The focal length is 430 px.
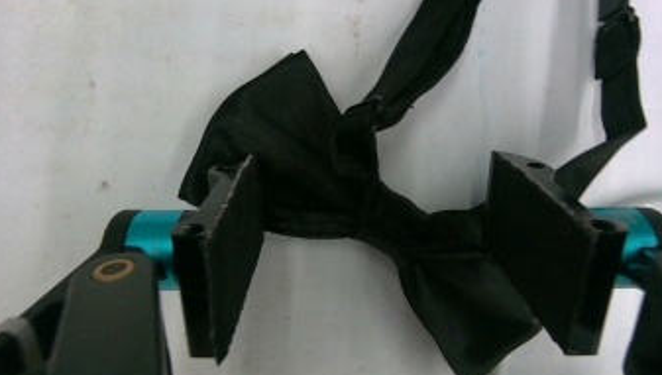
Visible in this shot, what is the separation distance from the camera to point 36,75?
0.108 metres

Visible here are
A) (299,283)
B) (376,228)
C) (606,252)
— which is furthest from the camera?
(299,283)

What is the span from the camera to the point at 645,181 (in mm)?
129

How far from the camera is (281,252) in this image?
11.7 cm

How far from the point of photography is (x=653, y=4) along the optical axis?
0.131 meters

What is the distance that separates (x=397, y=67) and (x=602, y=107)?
66mm

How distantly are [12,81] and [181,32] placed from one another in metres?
0.044

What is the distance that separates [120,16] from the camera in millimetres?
111

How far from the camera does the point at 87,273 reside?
2.40 inches

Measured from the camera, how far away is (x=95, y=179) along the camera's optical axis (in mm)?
111

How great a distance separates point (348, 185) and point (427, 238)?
0.021 meters

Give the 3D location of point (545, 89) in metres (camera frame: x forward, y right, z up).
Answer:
(0.126, 0.064, 0.029)

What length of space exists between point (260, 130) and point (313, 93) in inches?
0.57

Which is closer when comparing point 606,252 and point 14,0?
point 606,252

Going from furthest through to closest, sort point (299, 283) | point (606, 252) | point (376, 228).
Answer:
point (299, 283) → point (376, 228) → point (606, 252)

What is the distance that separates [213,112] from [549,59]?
0.327ft

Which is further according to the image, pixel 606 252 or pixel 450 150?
pixel 450 150

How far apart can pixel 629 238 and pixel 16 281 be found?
13.6 centimetres

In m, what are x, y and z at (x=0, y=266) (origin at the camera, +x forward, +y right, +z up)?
(0.108, -0.084, -0.020)

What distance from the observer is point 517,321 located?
96 mm

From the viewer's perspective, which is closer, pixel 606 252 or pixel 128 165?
pixel 606 252

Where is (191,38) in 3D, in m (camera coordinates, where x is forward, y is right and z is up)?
(0.113, -0.038, 0.040)

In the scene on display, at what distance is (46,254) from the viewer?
109 millimetres
